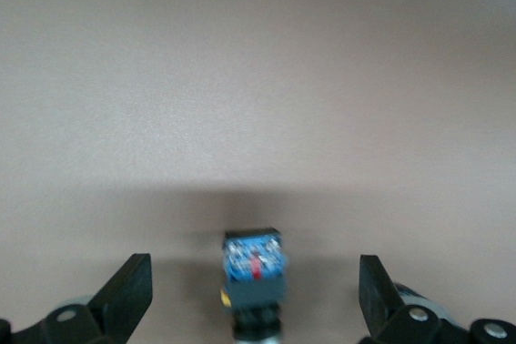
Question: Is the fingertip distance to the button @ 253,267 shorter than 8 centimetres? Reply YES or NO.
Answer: YES

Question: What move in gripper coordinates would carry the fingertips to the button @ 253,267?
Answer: 0.5 centimetres to the left, then 2.3 centimetres down, then 4.2 centimetres forward

